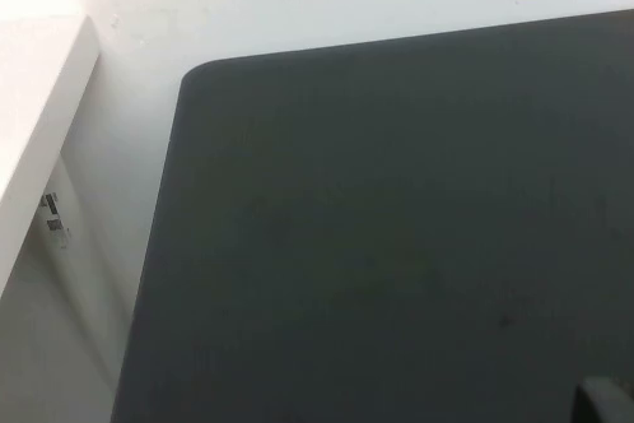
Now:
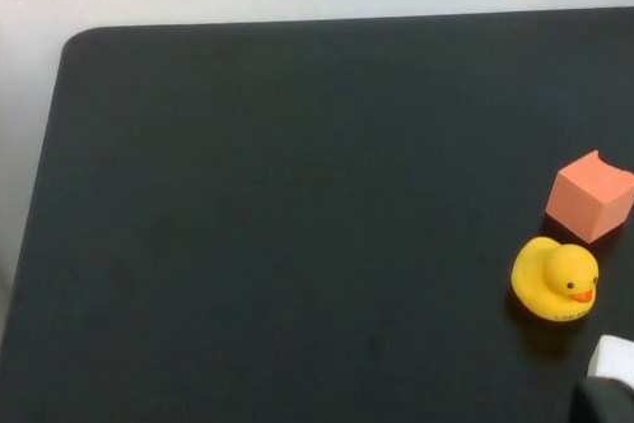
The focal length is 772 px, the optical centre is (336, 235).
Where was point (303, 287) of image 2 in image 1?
[427, 268]
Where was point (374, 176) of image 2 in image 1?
[493, 164]
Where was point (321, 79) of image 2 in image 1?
[431, 84]
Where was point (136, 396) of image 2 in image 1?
[263, 374]
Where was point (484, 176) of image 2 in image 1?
[612, 157]
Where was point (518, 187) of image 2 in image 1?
out of view
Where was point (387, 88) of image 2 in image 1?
[499, 87]
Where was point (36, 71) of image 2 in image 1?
[157, 109]
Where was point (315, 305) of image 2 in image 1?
[440, 284]
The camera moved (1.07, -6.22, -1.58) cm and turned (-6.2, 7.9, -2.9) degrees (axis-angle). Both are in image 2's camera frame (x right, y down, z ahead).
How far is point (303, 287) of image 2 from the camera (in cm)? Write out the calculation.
Same point in image 1: (427, 268)
Lens distortion: small
Corrected for the turn = (427, 268) rotated by (6.2, -7.9, 2.9) degrees = (320, 186)
Disparity in y = 186 - 287 = -101 px
Pixels from centre = 186 - 235 = -49 px
Depth = (focal length * move down - pixels from centre * move ahead) / disparity = (772 * (-6.22) - (-49) * (-1.58)) / (-101) = (-4801.84 - 77.42) / (-101) = -4879.26 / (-101) = 48.3 cm
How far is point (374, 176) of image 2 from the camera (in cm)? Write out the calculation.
Same point in image 1: (493, 164)
Lens distortion: small
Corrected for the turn = (493, 164) rotated by (6.2, -7.9, 2.9) degrees = (391, 86)
Disparity in y = 86 - 176 = -90 px
Pixels from centre = 86 - 235 = -149 px
Depth = (focal length * move down - pixels from centre * move ahead) / disparity = (772 * (-6.22) - (-149) * (-1.58)) / (-90) = (-4801.84 - 235.42) / (-90) = -5037.26 / (-90) = 56.0 cm
